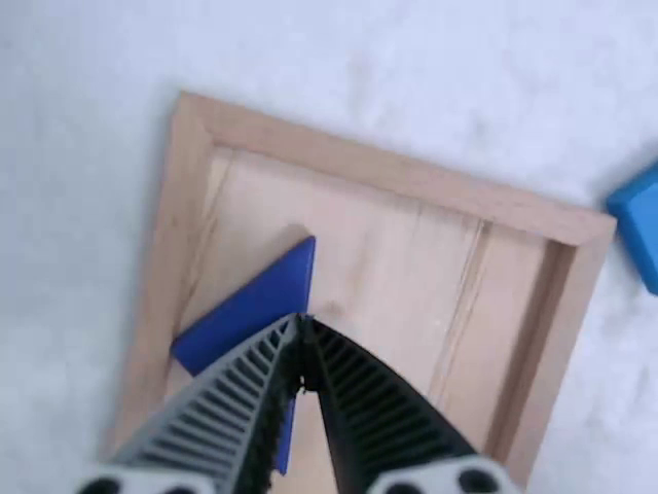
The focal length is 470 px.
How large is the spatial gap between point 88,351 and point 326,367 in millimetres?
63

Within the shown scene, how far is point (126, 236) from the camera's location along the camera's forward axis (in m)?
0.115

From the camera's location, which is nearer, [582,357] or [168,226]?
[168,226]

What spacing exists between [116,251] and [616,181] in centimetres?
12.9

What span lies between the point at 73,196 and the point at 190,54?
0.044 metres

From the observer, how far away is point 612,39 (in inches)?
4.47

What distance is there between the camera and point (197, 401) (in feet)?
0.313

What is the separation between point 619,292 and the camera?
129 millimetres

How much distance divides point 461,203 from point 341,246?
31mm

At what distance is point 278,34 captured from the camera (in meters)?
0.109

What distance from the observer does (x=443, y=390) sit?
0.424 feet

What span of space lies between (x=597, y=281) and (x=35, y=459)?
0.159m

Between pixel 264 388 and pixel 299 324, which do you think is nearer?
pixel 264 388

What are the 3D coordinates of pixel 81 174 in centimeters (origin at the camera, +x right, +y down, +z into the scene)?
(-5.6, -1.6, 11.2)

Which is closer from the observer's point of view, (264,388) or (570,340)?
(264,388)

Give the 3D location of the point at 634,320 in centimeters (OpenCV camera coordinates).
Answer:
(8.8, 2.2, 13.1)

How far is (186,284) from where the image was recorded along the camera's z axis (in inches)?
4.57

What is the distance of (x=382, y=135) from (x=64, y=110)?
0.247 ft

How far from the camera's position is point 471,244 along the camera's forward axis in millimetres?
120

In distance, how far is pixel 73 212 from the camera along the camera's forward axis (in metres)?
0.114

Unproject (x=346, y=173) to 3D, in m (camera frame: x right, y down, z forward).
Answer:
(0.007, -0.016, 0.111)
